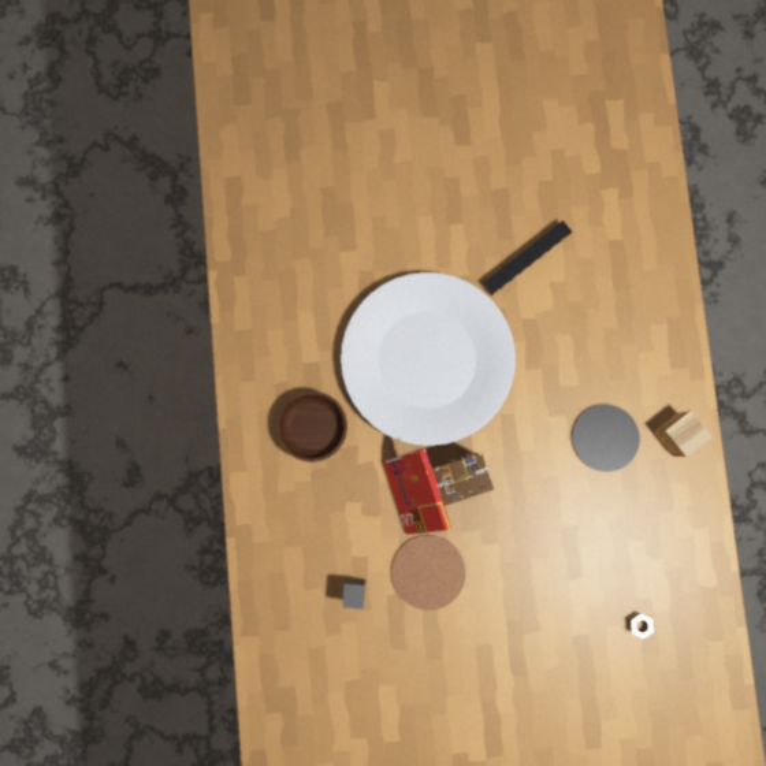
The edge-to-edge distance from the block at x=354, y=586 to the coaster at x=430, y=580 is 3 cm.
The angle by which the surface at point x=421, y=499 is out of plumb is 31 deg.
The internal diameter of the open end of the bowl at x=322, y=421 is 8 cm.
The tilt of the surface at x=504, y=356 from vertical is 66 deg.
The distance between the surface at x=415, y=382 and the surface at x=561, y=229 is 28 cm.
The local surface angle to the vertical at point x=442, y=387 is 90 deg.
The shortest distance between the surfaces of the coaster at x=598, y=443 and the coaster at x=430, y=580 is 20 cm.
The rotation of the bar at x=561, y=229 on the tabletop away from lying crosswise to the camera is 38 deg.
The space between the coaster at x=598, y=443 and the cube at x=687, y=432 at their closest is 2 cm.
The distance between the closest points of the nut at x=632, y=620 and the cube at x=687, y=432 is 20 cm.
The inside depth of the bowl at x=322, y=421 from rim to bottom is 2 cm.
